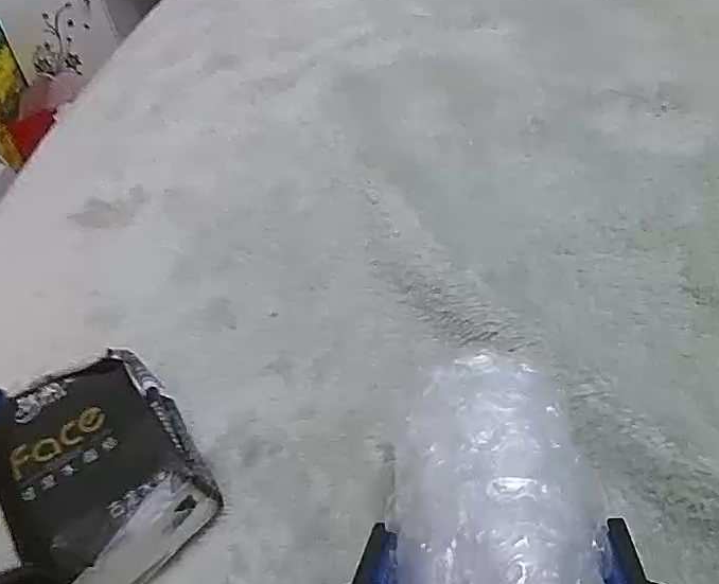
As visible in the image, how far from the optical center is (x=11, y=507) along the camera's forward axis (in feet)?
0.49

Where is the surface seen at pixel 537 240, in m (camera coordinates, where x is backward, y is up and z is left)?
(-0.191, 0.016, -0.053)

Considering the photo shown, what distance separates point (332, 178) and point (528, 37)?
0.448 feet

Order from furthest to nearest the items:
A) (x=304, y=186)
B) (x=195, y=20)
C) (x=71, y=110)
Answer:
1. (x=195, y=20)
2. (x=71, y=110)
3. (x=304, y=186)

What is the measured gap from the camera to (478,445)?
109 mm

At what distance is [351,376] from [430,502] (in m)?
0.07

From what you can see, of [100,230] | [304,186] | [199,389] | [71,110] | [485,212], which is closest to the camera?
[199,389]

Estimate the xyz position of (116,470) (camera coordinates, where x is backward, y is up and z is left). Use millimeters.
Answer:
(-149, -41, 61)

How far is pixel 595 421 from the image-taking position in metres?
0.14

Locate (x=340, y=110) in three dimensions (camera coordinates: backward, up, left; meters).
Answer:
(-0.285, 0.081, 0.010)

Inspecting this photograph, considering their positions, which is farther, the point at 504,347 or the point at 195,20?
the point at 195,20

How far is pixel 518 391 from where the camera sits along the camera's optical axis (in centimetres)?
11.8

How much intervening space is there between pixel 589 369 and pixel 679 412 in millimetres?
25

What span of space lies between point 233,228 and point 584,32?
0.20m

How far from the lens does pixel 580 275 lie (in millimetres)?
176

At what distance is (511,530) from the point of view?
0.308ft

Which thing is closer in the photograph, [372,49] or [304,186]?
[304,186]

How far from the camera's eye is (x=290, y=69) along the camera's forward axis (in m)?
0.34

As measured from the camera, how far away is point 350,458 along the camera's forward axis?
6.03 inches

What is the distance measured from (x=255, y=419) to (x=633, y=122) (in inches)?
6.81

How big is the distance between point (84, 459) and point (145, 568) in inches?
1.27

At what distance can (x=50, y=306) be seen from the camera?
24.3 centimetres

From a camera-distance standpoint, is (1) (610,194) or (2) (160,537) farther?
(1) (610,194)
